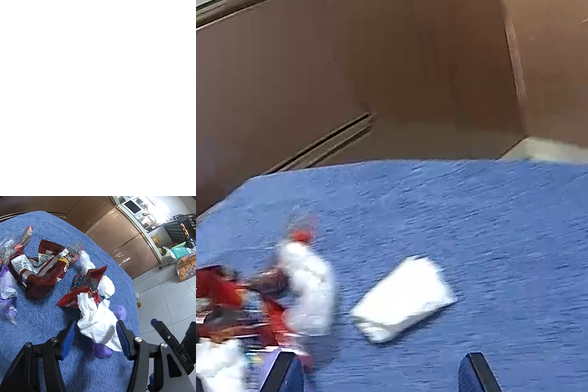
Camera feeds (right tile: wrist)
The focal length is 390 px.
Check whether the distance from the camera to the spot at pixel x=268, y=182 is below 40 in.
yes
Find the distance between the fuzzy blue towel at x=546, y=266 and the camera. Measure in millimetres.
approximately 269 mm
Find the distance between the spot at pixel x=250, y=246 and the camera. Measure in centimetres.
approximately 41.9 cm
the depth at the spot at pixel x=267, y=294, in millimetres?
approximately 332 mm
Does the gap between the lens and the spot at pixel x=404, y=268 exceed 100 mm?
yes
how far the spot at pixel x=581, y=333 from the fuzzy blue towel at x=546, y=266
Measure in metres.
approximately 0.066 m
